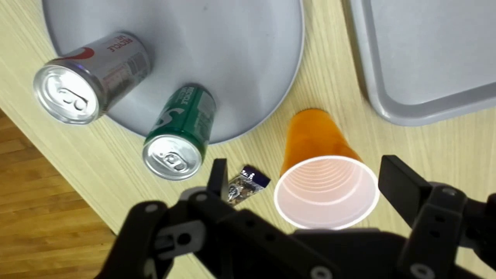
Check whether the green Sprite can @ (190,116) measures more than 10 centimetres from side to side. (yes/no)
no
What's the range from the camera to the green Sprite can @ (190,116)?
27.0 centimetres
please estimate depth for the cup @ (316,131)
28.9 centimetres
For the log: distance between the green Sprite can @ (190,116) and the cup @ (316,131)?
12.7 centimetres
